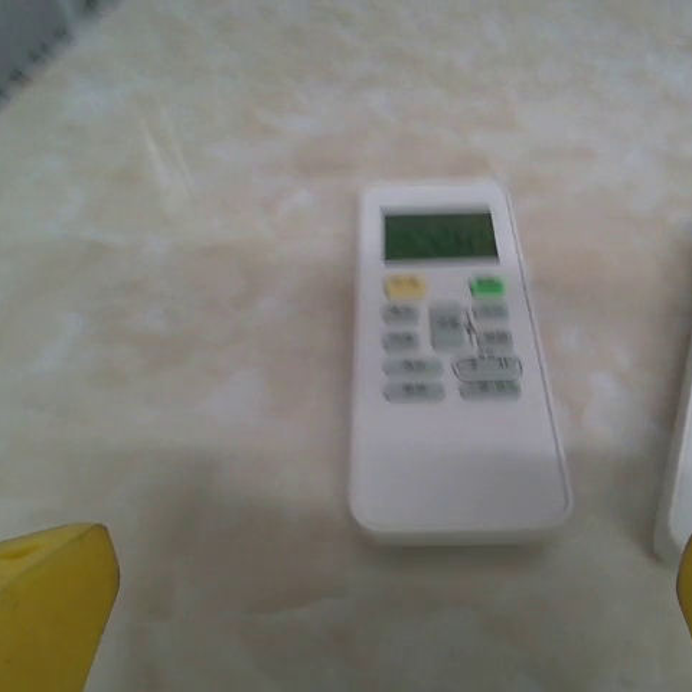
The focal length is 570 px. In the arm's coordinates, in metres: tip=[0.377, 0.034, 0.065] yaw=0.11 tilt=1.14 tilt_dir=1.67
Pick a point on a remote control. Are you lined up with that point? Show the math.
Remote control: pixel (457, 361)
Spot straight below the gripper: (395, 634)
Offset right in the picture: about 0.018 m
Offset up in the picture: about 0.067 m
Picture right, in the arm's axes = (cos(yaw), sin(yaw)) = (cos(0.11), sin(0.11)) = (0.994, 0.110)
Picture up, in the arm's axes = (-sin(yaw), cos(yaw)) = (-0.110, 0.994)
Move = offset right * picture right + offset up * picture up = 0.018 * (0.994, 0.110) + 0.067 * (-0.110, 0.994) = (0.011, 0.069) m
Target = tip + move = (0.377, 0.034) + (0.011, 0.069) = (0.388, 0.103) m
Length of the move = sqrt(0.011^2 + 0.069^2) = 0.070 m
Lined up (within 0.02 m)? 0.070 >= 0.02, so no
